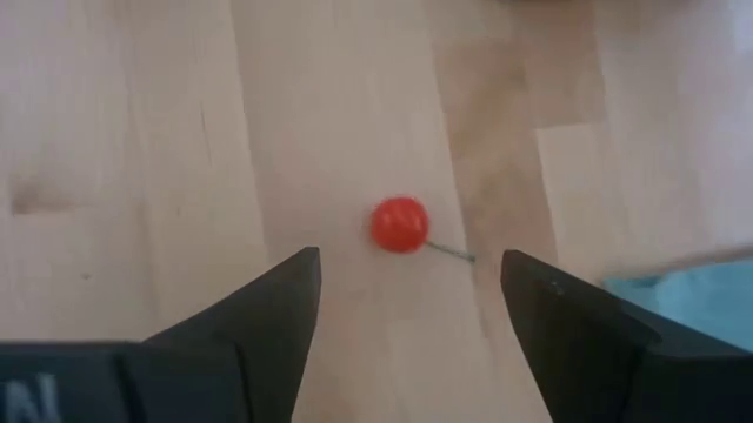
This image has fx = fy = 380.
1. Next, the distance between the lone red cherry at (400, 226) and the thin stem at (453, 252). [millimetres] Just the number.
32
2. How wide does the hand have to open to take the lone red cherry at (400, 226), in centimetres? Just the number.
2.7
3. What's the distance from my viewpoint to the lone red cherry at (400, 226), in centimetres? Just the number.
17.0
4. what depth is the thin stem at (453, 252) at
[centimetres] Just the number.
18.3
